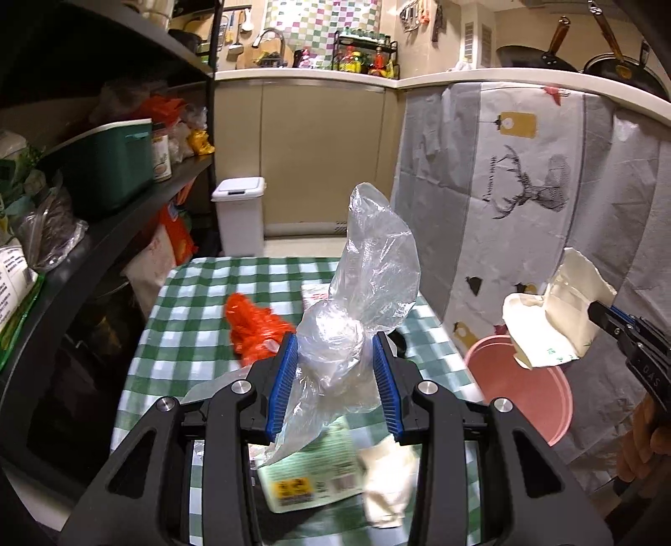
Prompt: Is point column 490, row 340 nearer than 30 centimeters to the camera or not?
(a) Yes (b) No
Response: (b)

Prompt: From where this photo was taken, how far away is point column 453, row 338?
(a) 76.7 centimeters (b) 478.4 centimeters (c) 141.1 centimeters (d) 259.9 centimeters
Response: (a)

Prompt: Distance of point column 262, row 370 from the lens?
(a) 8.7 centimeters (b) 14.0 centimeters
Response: (a)

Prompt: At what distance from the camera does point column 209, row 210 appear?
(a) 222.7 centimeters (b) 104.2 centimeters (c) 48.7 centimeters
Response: (b)

